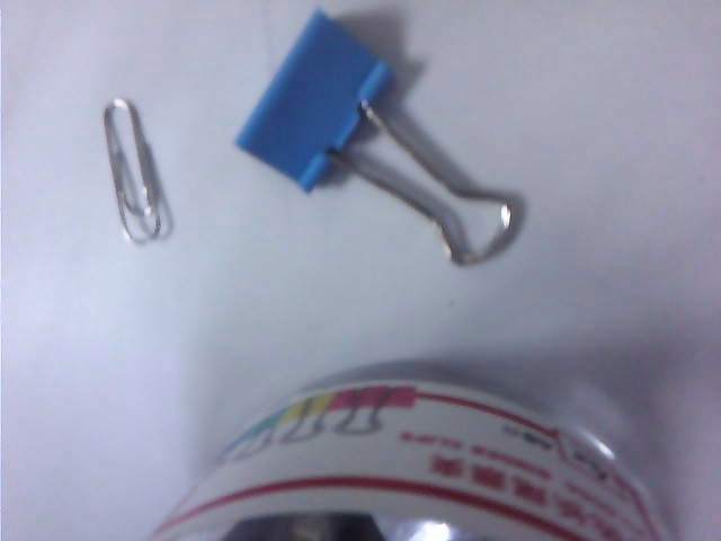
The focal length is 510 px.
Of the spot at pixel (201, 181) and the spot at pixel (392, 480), the spot at pixel (392, 480) is higher.
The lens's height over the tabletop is 9.3 cm.
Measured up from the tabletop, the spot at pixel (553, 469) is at 1.9 cm.
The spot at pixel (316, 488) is 3.1 cm above the tabletop.
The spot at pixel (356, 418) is 1.7 cm above the tabletop.
